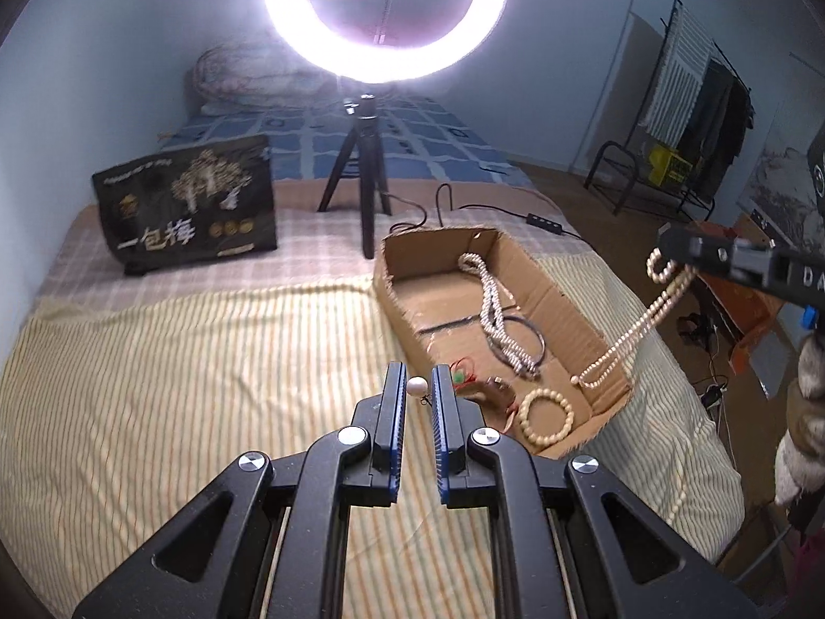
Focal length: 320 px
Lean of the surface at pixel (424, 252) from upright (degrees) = 10
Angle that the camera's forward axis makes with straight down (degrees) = 43
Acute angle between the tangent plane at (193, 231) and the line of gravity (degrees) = 13
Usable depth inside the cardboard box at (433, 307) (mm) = 57
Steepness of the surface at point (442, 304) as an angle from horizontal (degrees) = 2
